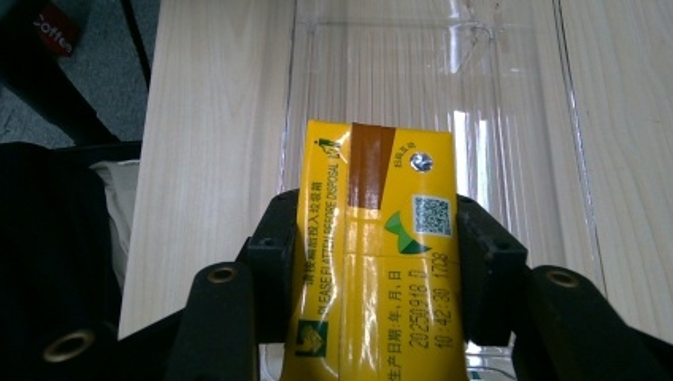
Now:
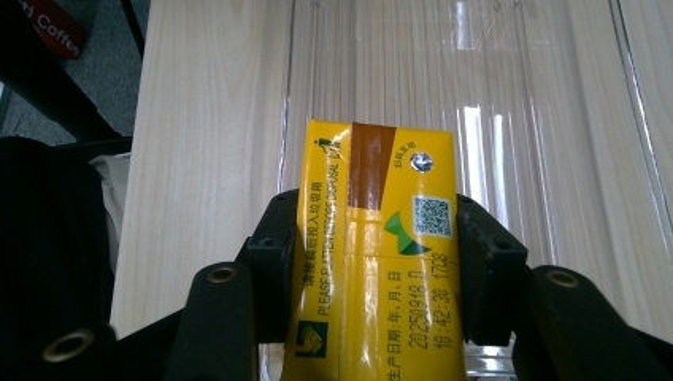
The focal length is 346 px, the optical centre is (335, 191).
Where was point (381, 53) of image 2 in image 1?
[369, 79]
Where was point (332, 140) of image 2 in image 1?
moved
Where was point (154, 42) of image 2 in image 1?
[161, 62]
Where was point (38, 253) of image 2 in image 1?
[47, 255]
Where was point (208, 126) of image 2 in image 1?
[211, 143]
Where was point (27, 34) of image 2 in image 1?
[36, 46]
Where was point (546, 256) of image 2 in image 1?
hidden
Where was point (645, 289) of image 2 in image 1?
hidden
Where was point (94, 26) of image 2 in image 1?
[87, 23]
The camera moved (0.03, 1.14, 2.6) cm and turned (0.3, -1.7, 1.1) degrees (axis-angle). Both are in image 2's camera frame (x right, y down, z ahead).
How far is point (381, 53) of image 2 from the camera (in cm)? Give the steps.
In image 1: (369, 79)
Lens distortion: small
Without the rotation = (369, 79) rotated by (-0.3, 1.7, -1.1) degrees = (377, 80)
Disparity in y = 80 - 53 = 27 px
Pixels from centre = 80 - 191 = -111 px
Depth = (focal length * move down - pixels from centre * move ahead) / disparity = (346 * 1.14 - (-111) * 2.6) / 27 = (394.44 - (-288.6)) / 27 = 683.04 / 27 = 25.3 cm
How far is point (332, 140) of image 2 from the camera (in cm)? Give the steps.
In image 1: it moved, so can't triangulate
Depth ~ 7.8 cm
